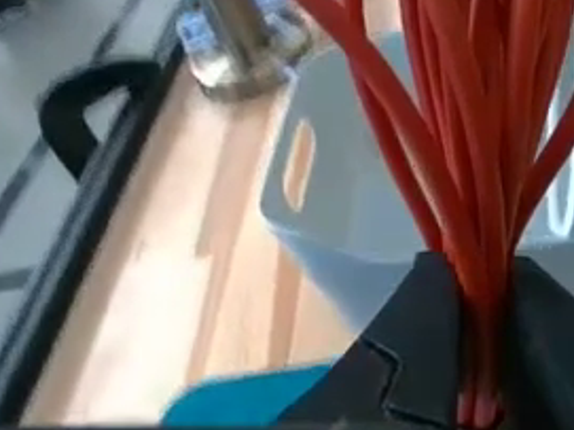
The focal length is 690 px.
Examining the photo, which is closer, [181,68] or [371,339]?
[371,339]

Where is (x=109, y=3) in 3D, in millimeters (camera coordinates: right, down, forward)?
(-817, -1000, 3387)

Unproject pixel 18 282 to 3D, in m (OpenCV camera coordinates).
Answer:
(-0.712, 0.180, 2.035)

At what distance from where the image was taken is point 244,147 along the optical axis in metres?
0.484

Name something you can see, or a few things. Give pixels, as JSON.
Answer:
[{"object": "bundled red USB cable", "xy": [475, 28]}]

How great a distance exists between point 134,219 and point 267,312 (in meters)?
0.143

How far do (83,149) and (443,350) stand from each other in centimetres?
51.7

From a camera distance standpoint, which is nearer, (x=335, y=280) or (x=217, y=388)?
(x=217, y=388)

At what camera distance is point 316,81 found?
1.181 feet

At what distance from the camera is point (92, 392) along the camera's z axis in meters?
0.375

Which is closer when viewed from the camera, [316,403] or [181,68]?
[316,403]

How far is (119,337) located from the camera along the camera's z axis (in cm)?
39.6

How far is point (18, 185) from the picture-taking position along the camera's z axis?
2.433m

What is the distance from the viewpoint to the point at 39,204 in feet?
7.559

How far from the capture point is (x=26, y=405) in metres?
0.387

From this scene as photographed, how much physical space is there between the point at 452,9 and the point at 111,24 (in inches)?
129.73

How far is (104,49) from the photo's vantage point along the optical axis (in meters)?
3.004
